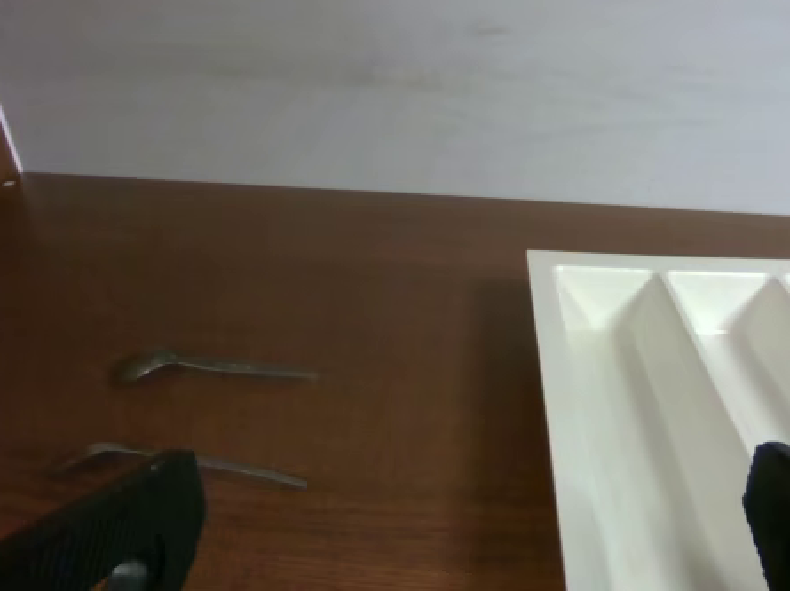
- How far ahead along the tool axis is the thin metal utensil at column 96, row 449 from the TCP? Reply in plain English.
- The thin metal utensil at column 96, row 449 lies ahead of the gripper tips, along the gripper axis, by 16.4 cm.
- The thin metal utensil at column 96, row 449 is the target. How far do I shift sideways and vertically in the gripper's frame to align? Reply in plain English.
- The in-plane displacement from the gripper axis to the thin metal utensil at column 96, row 449 amounts to 20.7 cm left and 15.0 cm down.
